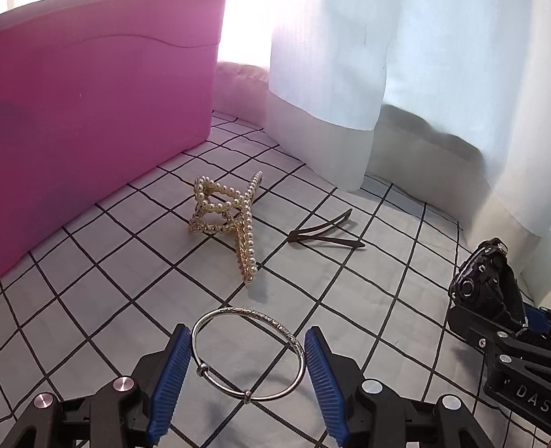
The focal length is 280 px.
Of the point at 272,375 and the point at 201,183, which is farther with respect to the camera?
the point at 201,183

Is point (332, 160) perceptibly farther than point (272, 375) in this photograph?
Yes

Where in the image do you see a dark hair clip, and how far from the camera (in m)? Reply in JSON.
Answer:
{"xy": [317, 235], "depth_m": 0.223}

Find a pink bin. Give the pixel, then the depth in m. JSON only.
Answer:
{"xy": [56, 133], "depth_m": 0.147}

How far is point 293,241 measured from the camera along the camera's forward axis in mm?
216

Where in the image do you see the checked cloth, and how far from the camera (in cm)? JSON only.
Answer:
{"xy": [111, 303], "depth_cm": 15.3}

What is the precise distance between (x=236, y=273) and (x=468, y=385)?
18.8cm

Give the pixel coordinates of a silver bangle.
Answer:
[247, 353]

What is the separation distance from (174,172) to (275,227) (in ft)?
0.402

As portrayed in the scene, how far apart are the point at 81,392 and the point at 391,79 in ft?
1.216

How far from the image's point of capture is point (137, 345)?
13.7 centimetres

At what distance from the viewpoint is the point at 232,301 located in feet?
0.557

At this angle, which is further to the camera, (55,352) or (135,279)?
(135,279)

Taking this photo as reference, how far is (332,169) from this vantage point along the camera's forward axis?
276mm

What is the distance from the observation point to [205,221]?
7.89 inches

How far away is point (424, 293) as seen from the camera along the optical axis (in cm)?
19.5

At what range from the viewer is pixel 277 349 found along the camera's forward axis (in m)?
0.150

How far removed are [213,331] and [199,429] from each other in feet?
0.193

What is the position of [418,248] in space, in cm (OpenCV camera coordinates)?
(13.1, 1.9, 23.3)

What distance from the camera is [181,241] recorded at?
0.201m

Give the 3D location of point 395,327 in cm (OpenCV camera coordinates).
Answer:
(8.3, 6.8, 17.0)
